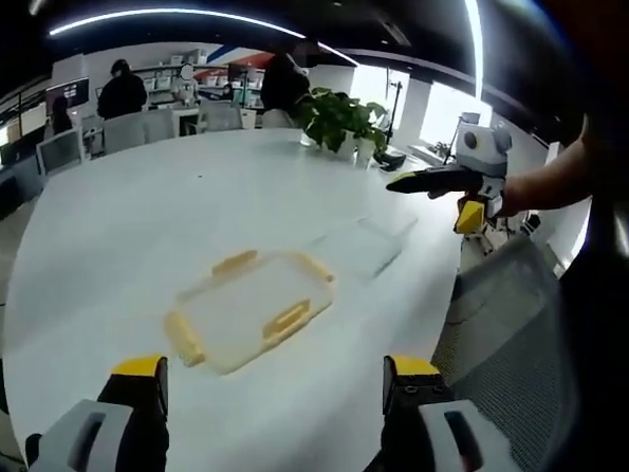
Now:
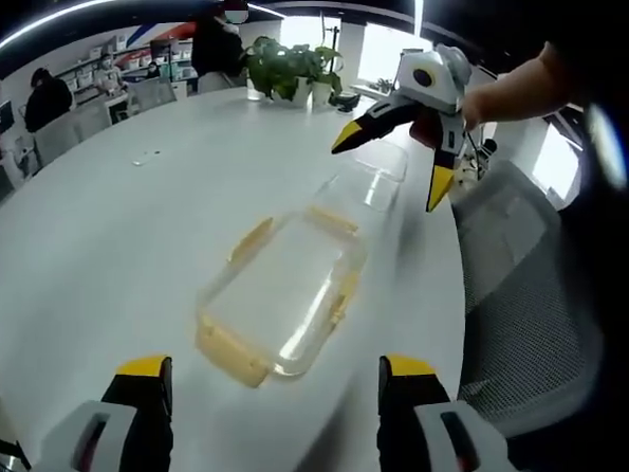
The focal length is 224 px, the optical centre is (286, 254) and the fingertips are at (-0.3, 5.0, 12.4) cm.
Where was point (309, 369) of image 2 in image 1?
[237, 370]
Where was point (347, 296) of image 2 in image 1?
[287, 329]
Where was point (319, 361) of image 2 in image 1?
[249, 368]
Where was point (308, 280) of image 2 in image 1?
[266, 309]
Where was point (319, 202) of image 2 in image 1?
[311, 250]
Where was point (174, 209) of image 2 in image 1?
[195, 224]
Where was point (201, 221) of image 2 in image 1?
[208, 241]
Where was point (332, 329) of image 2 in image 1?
[267, 349]
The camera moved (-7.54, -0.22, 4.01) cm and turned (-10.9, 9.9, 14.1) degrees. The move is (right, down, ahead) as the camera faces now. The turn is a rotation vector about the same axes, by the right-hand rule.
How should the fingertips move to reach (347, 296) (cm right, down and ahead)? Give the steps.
Match in image 1: (287, 329)
Lens distortion: small
Without the rotation = (287, 329) rotated by (10.9, -9.9, -14.1) degrees = (262, 287)
Disparity in x = 262 − 347 = -85 px
Pixels from centre = 262 − 286 = -24 px
Depth = (focal length × move right − pixels from centre × move ahead) / disparity = (224 × (-7.54) − (-24) × 4.01) / (-85) = (-1688.96 − (-96.24)) / (-85) = -1592.72 / (-85) = 18.7 cm
Right of the camera ≈ 5.3 cm
Down from the camera ≈ 3.7 cm
From the fingertips = (right, down, depth) − fingertips = (5.3, 3.7, 18.7) − (-0.3, 5.0, 12.4) = (5.6, -1.3, 6.3) cm
Between the fingers? no
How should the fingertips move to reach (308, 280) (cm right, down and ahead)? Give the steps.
Match in image 1: (266, 309)
Lens distortion: small
Without the rotation = (266, 309) rotated by (10.9, -9.9, -14.1) degrees = (236, 274)
Disparity in x = 236 − 308 = -72 px
Pixels from centre = 236 − 286 = -50 px
Depth = (focal length × move right − pixels from centre × move ahead) / disparity = (224 × (-7.54) − (-50) × 4.01) / (-72) = (-1688.96 − (-200.5)) / (-72) = -1488.46 / (-72) = 20.7 cm
Right of the camera = (x − centre x) × depth / focal length = (308 − 286) × 20.7 / 224 = 2.0 cm
Down from the camera = (y − centre y) × depth / focal length = (280 − 254) × 20.7 / 224 = 2.4 cm
From the fingertips = (right, down, depth) − fingertips = (2.0, 2.4, 20.7) − (-0.3, 5.0, 12.4) = (2.3, -2.6, 8.3) cm
Between the fingers? no
